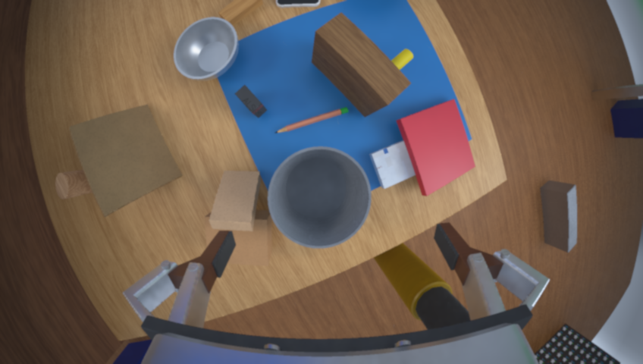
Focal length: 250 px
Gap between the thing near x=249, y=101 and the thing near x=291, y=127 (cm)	3.3 cm
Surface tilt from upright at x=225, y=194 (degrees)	40 degrees
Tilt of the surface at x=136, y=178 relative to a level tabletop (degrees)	58 degrees
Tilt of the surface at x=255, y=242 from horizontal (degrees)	0 degrees
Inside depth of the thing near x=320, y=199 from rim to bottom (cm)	8.4 cm
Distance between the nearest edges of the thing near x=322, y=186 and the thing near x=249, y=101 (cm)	7.9 cm
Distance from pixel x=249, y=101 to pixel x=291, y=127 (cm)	7.6 cm
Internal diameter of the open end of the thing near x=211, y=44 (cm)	9.3 cm
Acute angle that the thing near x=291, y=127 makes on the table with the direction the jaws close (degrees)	16 degrees
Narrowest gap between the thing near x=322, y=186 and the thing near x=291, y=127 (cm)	4.4 cm
